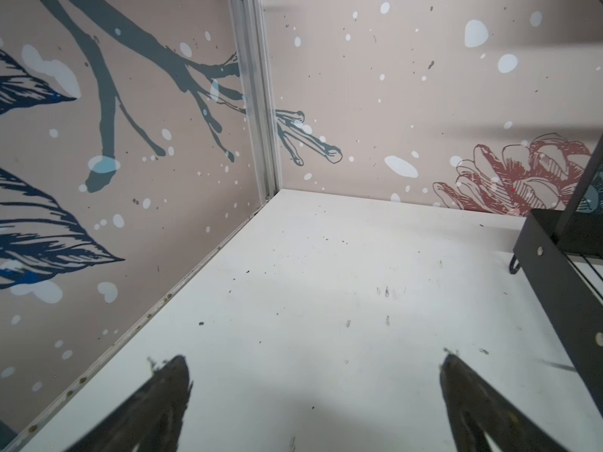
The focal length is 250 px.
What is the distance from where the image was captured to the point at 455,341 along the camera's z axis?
231mm

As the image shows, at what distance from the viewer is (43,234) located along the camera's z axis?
0.249m

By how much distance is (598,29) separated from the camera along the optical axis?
306mm

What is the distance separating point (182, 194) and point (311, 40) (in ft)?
1.066

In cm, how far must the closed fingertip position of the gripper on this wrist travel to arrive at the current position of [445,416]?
16.1

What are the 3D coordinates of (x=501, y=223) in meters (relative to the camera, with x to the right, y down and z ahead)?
(0.310, -0.003, 0.377)

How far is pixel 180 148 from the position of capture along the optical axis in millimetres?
372

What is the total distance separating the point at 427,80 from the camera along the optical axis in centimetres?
39.7

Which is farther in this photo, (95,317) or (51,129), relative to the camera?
(95,317)

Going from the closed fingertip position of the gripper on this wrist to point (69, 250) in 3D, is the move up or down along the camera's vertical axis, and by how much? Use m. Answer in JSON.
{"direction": "up", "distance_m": 0.026}

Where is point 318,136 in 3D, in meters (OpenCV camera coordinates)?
(0.035, -0.167, 0.505)

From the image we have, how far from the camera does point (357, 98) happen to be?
1.466 feet

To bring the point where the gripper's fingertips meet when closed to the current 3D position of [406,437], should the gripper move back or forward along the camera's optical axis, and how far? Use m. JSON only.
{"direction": "forward", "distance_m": 0.084}

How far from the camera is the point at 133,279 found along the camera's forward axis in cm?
33.5

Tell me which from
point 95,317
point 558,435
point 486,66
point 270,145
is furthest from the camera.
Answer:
point 270,145

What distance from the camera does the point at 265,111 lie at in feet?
1.652

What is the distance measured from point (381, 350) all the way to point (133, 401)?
0.208 meters

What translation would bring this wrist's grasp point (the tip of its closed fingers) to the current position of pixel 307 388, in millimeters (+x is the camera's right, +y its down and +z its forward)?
(2, 77, 118)

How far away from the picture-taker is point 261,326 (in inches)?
10.49

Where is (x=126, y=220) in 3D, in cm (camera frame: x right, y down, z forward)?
(-20.9, -0.6, 31.7)

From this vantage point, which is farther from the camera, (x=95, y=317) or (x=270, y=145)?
(x=270, y=145)

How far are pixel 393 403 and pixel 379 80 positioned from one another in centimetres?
42.9

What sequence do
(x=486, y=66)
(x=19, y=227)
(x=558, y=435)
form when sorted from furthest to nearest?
(x=486, y=66), (x=19, y=227), (x=558, y=435)

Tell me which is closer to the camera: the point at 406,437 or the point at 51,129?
the point at 406,437

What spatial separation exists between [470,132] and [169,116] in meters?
0.461

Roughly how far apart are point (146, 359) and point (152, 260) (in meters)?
0.143

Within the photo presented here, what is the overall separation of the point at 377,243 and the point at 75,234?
13.82 inches
